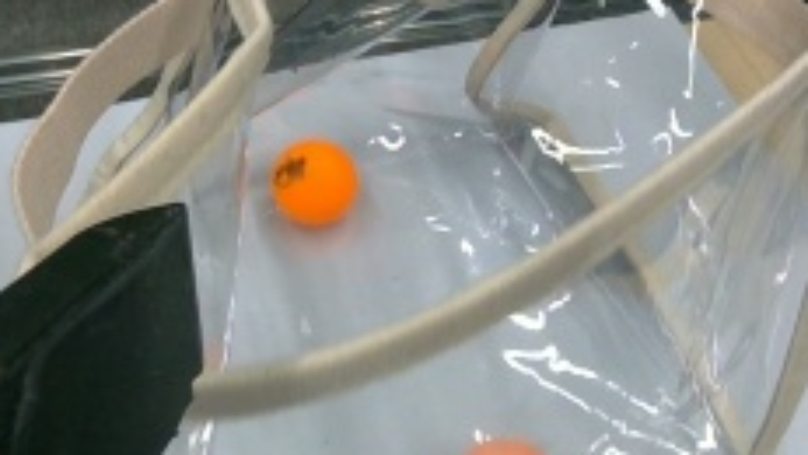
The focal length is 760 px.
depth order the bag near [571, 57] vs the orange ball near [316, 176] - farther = The bag
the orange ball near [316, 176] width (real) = 38 mm
